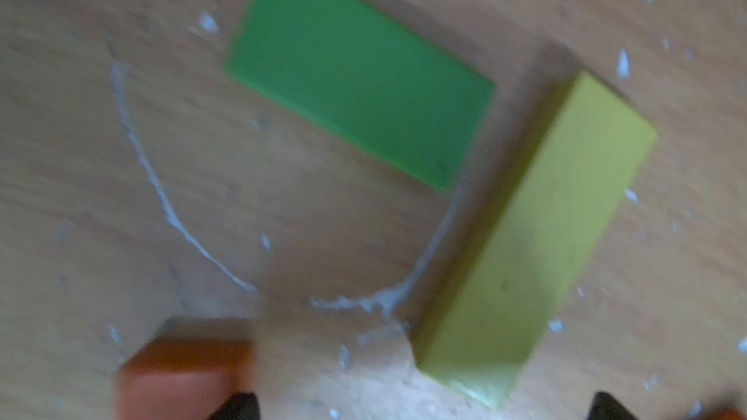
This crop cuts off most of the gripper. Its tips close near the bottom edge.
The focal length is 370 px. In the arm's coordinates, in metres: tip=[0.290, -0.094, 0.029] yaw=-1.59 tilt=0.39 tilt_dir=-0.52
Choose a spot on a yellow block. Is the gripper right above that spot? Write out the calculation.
Yellow block: at (509, 281)
Where the gripper would land: (400, 364)
Gap right in the picture ≈ 0.029 m
Gap up in the picture ≈ 0.028 m
Picture right, in the arm's axes = (cos(yaw), sin(yaw)) = (cos(-1.59), sin(-1.59)) = (-0.019, -1.000)
Picture up, in the arm's axes = (-sin(yaw), cos(yaw)) = (1.000, -0.019)
Move = gap right * picture right + gap up * picture up = 0.029 * (-0.019, -1.000) + 0.028 * (1.000, -0.019) = (0.027, -0.030) m
New position = tip + move = (0.290, -0.094) + (0.027, -0.030) = (0.317, -0.124) m
Distance to move = sqrt(0.027^2 + (-0.030)^2) = 0.040 m
Lined up (within 0.02 m)? 0.040 >= 0.02, so no
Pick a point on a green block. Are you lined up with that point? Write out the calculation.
Green block: at (321, 53)
Where the gripper would land: (400, 364)
Gap right in the picture ≈ -0.020 m
Gap up in the picture ≈ 0.084 m
Picture right, in the arm's axes = (cos(yaw), sin(yaw)) = (cos(-1.59), sin(-1.59)) = (-0.019, -1.000)
Picture up, in the arm's axes = (-sin(yaw), cos(yaw)) = (1.000, -0.019)
Move = gap right * picture right + gap up * picture up = -0.020 * (-0.019, -1.000) + 0.084 * (1.000, -0.019) = (0.084, 0.018) m
New position = tip + move = (0.290, -0.094) + (0.084, 0.018) = (0.374, -0.076) m
Distance to move = sqrt(0.084^2 + 0.018^2) = 0.086 m
Lined up (within 0.02 m)? 0.086 >= 0.02, so no
